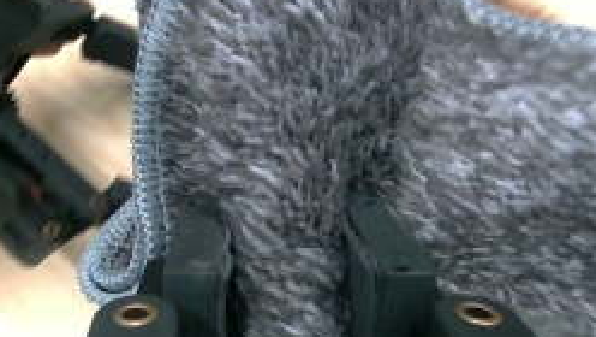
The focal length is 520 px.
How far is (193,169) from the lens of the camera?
0.296 ft

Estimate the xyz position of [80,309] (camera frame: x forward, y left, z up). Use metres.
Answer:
(0.203, 0.090, -0.058)

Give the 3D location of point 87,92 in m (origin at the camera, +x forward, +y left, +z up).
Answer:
(0.262, 0.109, 0.039)

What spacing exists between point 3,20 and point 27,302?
119mm

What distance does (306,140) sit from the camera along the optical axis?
0.289ft

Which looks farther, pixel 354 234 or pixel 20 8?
pixel 20 8

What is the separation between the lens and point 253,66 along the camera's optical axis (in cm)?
8.4

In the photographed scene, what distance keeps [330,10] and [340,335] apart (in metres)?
0.053

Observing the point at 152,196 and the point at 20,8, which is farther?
the point at 20,8

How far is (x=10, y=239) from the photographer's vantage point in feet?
0.532

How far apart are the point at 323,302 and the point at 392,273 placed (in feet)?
0.049

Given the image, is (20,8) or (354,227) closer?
(354,227)

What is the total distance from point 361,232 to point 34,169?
0.127 m

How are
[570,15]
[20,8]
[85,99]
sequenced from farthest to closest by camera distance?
[570,15], [85,99], [20,8]

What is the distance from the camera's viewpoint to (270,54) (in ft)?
0.278

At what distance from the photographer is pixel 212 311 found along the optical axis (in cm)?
7.4

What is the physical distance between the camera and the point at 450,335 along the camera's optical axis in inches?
2.67

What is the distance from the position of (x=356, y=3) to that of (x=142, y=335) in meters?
0.063

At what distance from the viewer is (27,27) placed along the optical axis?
148 mm

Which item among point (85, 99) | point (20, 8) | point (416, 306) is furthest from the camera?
point (85, 99)

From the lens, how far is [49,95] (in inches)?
10.24

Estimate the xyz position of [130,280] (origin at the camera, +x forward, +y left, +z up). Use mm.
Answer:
(106, 35, -24)
